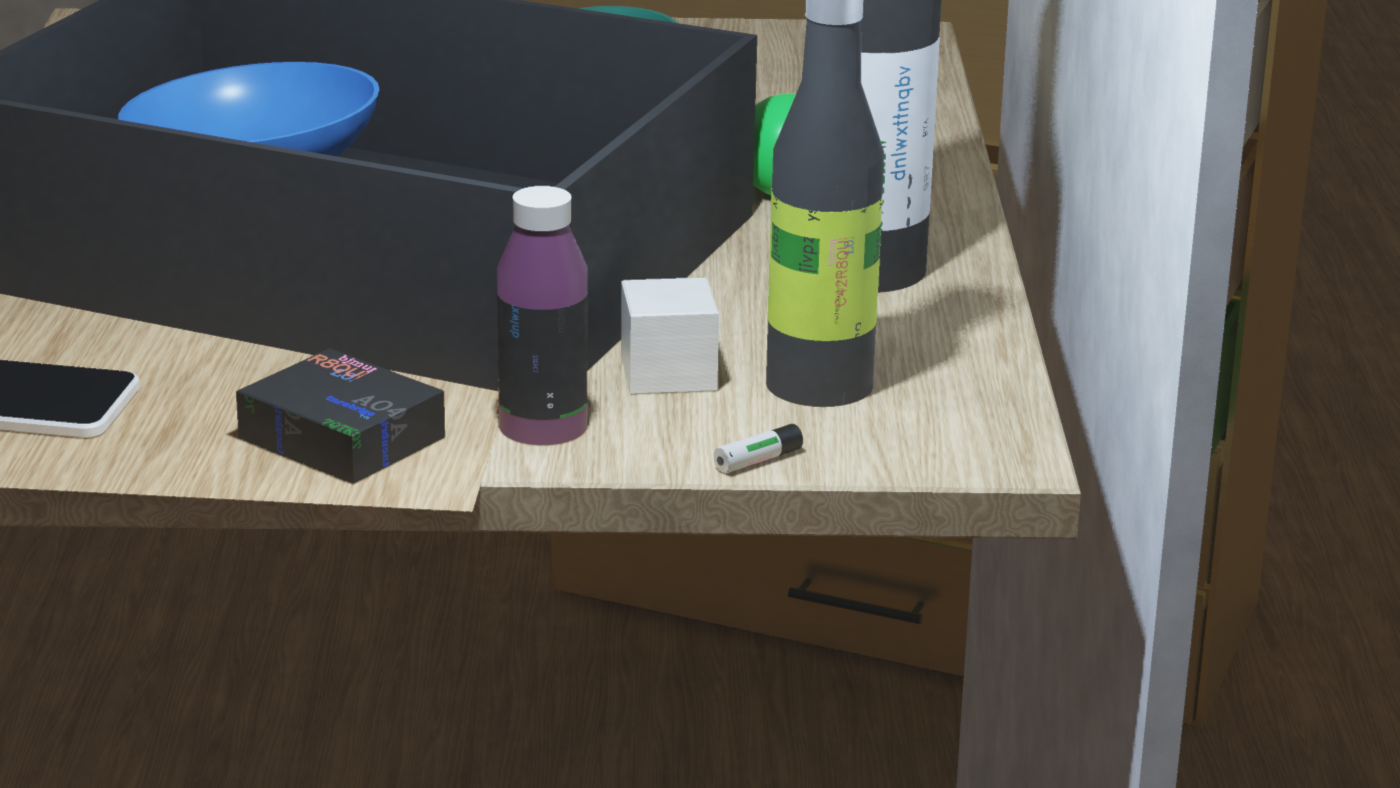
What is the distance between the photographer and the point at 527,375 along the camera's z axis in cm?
153.7

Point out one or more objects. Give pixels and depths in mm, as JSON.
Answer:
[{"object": "box", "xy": [341, 415], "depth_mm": 1516}, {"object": "block", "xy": [669, 335], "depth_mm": 1599}]

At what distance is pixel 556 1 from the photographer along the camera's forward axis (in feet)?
9.233

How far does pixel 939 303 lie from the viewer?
173.4cm

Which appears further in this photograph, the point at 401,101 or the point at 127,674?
the point at 127,674

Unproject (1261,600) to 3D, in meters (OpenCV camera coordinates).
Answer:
(0.630, 0.232, 3.279)

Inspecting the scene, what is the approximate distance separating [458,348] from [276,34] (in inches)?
16.05

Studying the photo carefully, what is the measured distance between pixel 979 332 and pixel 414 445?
1.167 feet

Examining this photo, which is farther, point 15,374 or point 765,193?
point 765,193

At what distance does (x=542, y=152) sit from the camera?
1.885 metres

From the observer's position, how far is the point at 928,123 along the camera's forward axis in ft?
5.642

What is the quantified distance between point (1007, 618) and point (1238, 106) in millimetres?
822

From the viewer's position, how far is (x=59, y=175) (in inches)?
65.69

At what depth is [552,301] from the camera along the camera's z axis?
1.518 metres

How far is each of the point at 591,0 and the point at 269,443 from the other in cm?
133.0

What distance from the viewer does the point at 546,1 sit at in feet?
9.246

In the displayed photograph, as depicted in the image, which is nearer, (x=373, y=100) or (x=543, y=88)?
(x=373, y=100)

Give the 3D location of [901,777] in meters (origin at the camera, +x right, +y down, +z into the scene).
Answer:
(0.202, 0.385, 2.938)
